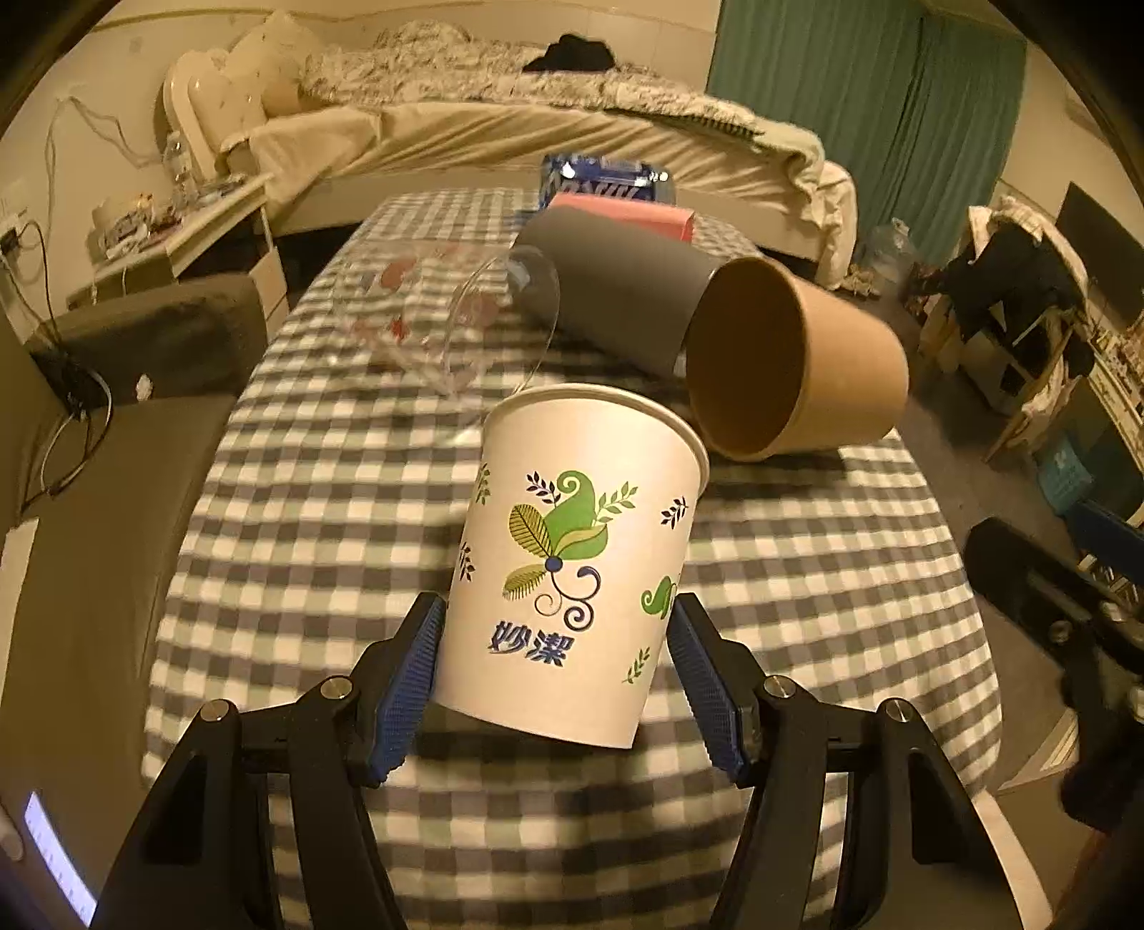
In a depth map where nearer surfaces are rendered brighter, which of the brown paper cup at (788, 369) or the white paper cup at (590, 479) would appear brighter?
The white paper cup.

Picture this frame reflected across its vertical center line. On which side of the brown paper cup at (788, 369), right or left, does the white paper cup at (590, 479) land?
Right.

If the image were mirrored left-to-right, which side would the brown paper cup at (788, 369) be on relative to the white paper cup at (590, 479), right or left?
Left.

